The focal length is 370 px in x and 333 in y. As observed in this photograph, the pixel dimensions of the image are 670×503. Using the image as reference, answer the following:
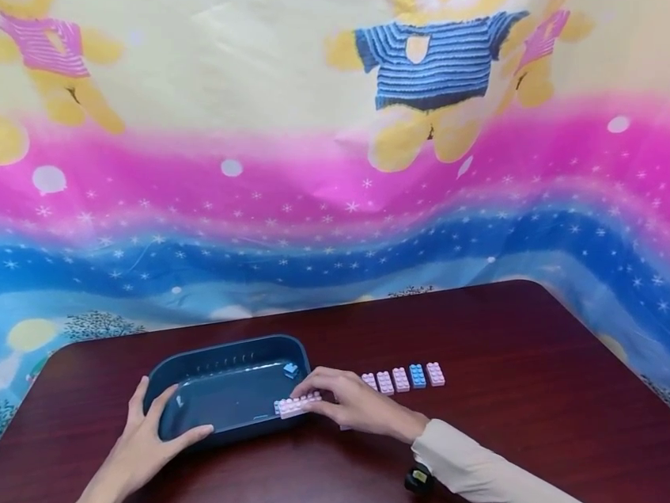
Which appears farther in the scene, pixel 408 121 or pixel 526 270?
pixel 526 270

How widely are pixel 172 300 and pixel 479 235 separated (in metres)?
0.60

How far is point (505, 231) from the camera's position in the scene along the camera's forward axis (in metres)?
0.72

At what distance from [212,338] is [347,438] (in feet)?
1.25

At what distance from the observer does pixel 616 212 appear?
64.6cm

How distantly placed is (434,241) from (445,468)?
438 millimetres

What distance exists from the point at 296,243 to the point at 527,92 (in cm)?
43.5

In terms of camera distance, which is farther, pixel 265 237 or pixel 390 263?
pixel 390 263

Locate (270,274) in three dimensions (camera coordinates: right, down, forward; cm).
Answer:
(-11.5, 4.6, 65.7)

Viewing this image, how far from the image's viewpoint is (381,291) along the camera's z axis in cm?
77.7

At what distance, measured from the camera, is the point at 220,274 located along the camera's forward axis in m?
0.66

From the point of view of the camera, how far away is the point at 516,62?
0.48 meters

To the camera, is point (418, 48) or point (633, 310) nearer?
point (418, 48)

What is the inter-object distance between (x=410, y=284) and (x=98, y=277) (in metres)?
0.57

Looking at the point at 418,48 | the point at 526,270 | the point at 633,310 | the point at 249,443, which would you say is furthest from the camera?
the point at 526,270

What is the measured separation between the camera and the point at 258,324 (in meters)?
0.76

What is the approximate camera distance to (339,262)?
0.65m

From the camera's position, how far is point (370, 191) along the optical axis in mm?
539

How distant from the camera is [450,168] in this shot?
0.56m

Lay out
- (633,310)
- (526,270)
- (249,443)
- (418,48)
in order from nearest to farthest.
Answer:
(418,48) < (249,443) < (633,310) < (526,270)

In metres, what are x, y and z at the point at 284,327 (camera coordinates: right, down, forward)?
(-0.100, 0.167, 0.731)

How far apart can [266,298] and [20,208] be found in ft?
1.32

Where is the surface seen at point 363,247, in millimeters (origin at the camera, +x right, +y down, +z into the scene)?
(49, -8, 628)
